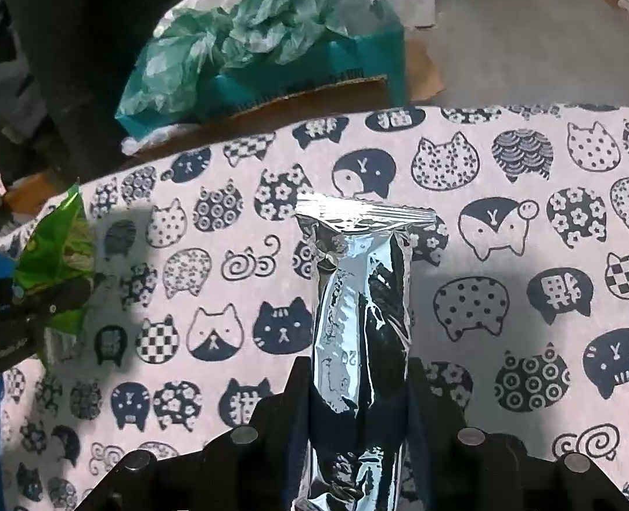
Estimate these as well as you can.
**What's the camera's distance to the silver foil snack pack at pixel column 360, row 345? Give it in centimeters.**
9.9

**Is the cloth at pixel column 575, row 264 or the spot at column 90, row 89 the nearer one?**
cloth at pixel column 575, row 264

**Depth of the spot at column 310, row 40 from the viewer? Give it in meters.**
0.296

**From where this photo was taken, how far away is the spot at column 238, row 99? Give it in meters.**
0.374

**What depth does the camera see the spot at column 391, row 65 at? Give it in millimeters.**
354

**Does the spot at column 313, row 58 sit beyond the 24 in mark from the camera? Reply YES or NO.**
NO.

